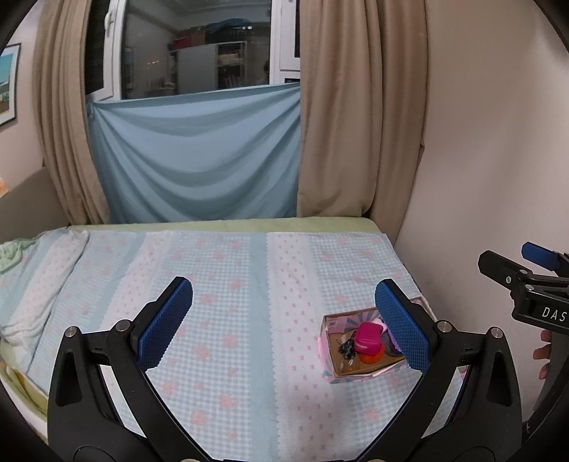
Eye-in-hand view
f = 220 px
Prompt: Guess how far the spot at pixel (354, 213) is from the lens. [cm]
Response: 105.4cm.

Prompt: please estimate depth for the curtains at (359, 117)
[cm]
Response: 76.0cm.

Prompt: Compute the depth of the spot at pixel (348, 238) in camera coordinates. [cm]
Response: 99.7cm.

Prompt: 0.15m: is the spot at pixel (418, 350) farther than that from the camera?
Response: No.

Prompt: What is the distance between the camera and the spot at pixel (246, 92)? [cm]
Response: 90.5cm.

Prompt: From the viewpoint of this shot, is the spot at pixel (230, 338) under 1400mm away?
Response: Yes.

